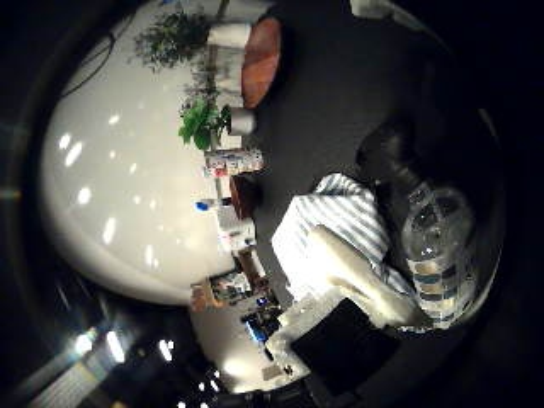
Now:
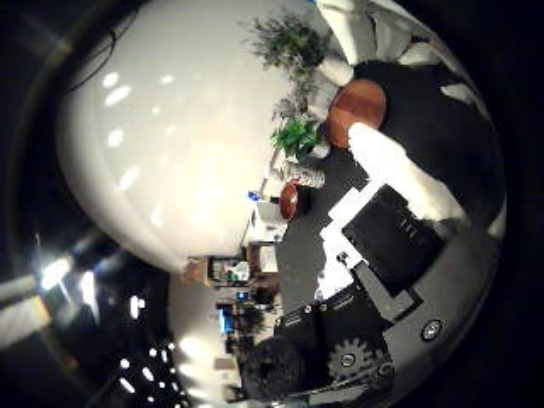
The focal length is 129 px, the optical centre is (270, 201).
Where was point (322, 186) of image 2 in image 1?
[260, 165]
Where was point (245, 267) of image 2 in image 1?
[243, 278]
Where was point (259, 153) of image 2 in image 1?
[196, 158]
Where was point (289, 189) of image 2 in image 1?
[233, 184]
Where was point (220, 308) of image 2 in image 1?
[245, 321]
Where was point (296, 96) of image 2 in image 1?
[197, 80]
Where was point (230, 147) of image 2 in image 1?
[164, 163]
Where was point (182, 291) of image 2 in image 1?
[204, 318]
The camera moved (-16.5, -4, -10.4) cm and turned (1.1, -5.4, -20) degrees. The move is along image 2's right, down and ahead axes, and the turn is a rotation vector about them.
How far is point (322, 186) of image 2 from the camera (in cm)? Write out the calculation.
In image 1: (260, 165)
Lens distortion: small
Without the rotation = (260, 165) rotated by (-1.1, 5.4, 20) degrees = (284, 168)
Disparity in x = 284 - 322 = -38 px
Pixels from centre = 284 - 270 = 14 px
Depth = (focal length * move right - pixels from centre * move ahead) / disparity = (129 * (-16.5) - 14 * (-10.4)) / (-38) = (-2128.5 - (-145.6)) / (-38) = -1982.9 / (-38) = 52.2 cm
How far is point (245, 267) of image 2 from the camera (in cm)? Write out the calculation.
In image 1: (243, 278)
Lens distortion: too large to triangulate
Estimated depth: about 143.5 cm
